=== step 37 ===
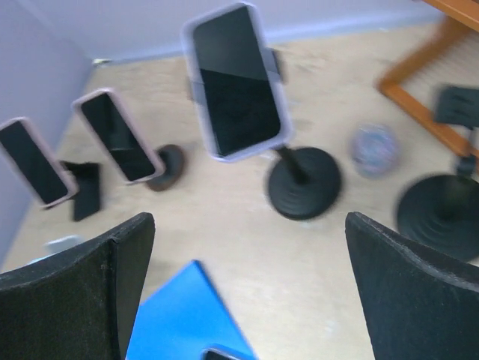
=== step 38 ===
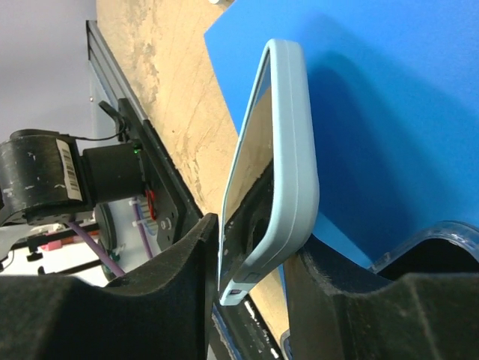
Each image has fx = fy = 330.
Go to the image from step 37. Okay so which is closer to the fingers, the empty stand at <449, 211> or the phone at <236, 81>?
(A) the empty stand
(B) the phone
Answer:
(B)
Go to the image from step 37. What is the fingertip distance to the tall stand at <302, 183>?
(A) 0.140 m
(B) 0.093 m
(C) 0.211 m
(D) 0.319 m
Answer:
(D)
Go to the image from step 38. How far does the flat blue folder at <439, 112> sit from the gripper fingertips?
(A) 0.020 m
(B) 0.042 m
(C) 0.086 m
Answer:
(C)
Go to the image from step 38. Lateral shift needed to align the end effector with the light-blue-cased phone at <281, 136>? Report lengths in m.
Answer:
Right by 0.010 m
